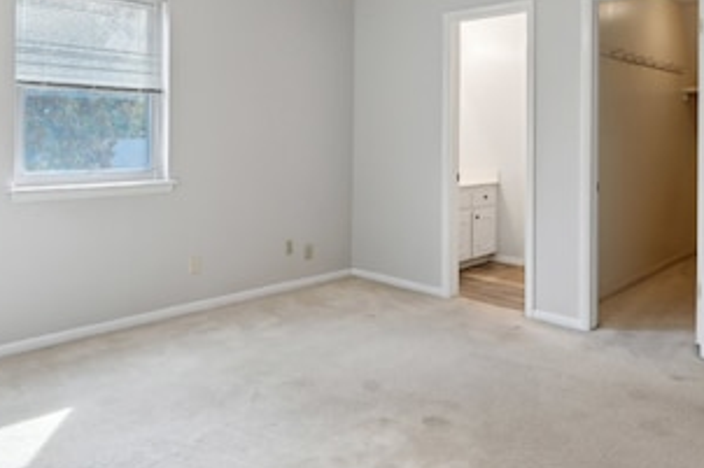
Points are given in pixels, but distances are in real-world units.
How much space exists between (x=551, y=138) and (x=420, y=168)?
115 cm

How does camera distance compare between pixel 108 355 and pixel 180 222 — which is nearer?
pixel 108 355

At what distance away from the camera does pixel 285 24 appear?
15.0 ft

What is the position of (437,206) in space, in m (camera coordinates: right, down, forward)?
(0.68, -0.25, 4.73)

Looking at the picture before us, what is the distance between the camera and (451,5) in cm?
436

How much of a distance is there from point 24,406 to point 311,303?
202 centimetres

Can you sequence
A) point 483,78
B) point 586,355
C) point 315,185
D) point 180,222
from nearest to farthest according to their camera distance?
1. point 586,355
2. point 180,222
3. point 315,185
4. point 483,78

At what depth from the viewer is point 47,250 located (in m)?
3.65

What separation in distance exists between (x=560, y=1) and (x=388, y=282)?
8.60 ft

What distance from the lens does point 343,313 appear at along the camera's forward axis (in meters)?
4.35

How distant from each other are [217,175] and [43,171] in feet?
3.79

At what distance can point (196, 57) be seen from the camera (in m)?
4.11

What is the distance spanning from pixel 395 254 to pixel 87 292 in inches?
92.5

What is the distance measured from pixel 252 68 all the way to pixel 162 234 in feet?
4.54

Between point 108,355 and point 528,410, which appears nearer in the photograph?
point 528,410

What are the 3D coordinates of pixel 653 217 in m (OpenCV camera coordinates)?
(2.71, -0.18, 5.29)

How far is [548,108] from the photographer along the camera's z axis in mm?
3933

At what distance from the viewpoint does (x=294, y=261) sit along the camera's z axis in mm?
4989

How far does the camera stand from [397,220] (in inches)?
198

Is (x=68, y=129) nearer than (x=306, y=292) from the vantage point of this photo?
Yes

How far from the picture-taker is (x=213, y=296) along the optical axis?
14.8 ft

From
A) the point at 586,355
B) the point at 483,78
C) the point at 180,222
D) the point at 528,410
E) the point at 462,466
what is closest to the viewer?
the point at 462,466

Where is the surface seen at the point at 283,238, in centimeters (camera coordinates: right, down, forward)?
(-54, 0, 487)
